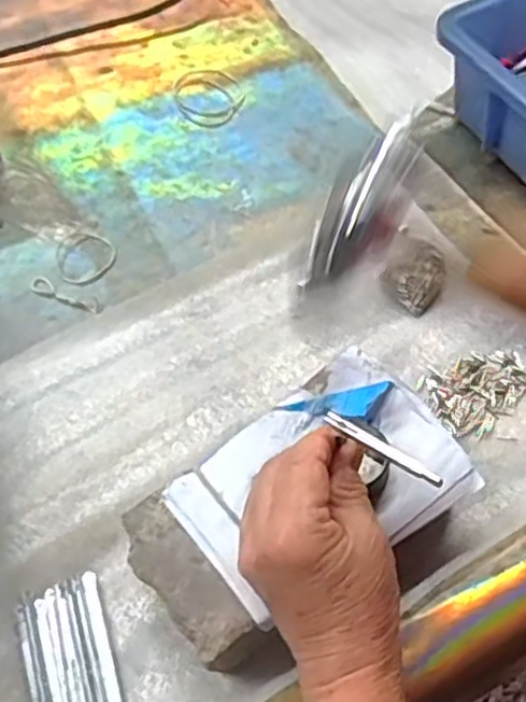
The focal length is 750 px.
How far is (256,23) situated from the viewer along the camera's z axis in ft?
2.192

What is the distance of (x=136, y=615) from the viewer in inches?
15.40

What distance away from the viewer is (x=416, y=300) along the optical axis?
0.486 m

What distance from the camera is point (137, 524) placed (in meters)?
0.382

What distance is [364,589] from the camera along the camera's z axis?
297 mm

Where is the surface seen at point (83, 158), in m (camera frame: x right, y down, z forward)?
(-0.120, -0.132, 0.587)

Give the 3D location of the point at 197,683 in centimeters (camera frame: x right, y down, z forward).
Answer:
(-3.1, 16.5, 36.6)

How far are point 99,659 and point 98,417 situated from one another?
13.4 centimetres

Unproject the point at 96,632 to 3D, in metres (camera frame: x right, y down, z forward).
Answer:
(-0.082, 0.145, 0.389)

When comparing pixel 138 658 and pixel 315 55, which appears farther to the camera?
pixel 315 55

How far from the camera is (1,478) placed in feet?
1.418

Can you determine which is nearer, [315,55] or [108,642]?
[108,642]

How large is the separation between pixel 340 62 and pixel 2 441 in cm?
38.3

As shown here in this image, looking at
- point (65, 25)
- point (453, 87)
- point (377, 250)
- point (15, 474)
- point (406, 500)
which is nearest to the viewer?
point (406, 500)

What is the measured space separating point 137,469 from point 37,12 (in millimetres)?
439

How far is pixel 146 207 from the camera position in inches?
22.02

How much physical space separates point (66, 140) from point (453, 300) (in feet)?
1.004

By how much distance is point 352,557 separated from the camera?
30.2cm

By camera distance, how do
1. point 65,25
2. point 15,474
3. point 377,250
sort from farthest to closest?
point 65,25 > point 377,250 > point 15,474

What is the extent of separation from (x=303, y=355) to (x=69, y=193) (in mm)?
214

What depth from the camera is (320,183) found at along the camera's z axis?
563 mm

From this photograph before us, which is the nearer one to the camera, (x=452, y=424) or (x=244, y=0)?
(x=452, y=424)
